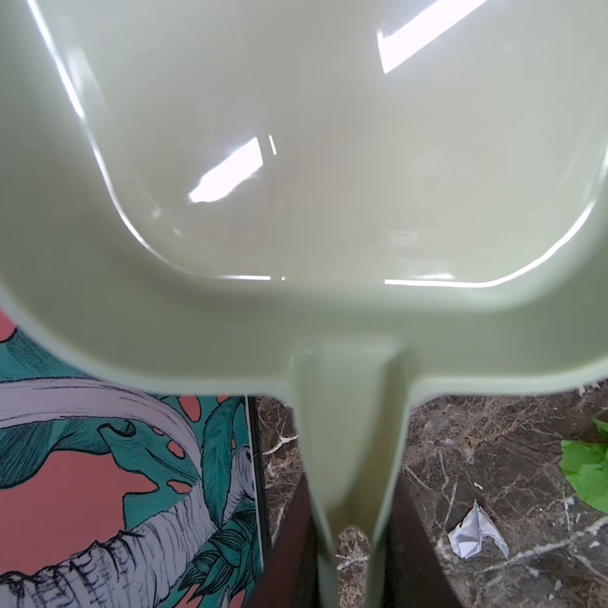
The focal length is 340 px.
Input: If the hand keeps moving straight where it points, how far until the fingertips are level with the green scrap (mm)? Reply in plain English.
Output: Measured along the approach axis, the fingertips are short of the green scrap by 157 millimetres.
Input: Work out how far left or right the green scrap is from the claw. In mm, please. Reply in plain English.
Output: Relative to the jaws, the side-to-side position of the green scrap is 236 millimetres to the right.
